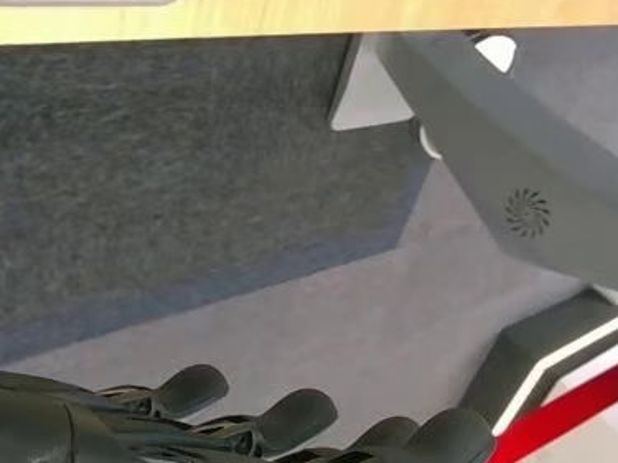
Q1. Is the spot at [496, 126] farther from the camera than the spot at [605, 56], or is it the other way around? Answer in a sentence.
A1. The spot at [605, 56] is further away.

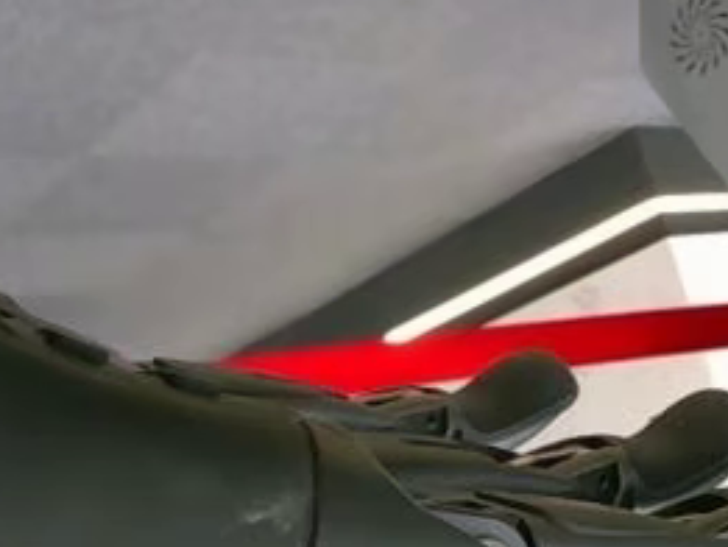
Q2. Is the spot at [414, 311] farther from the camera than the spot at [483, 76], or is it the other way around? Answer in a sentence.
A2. The spot at [414, 311] is further away.

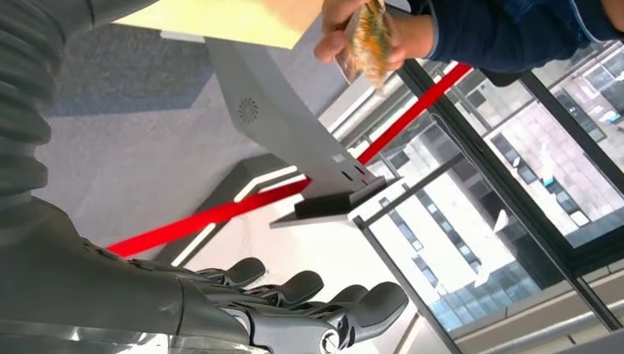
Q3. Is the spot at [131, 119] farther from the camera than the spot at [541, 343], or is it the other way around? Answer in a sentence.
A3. The spot at [541, 343] is further away.

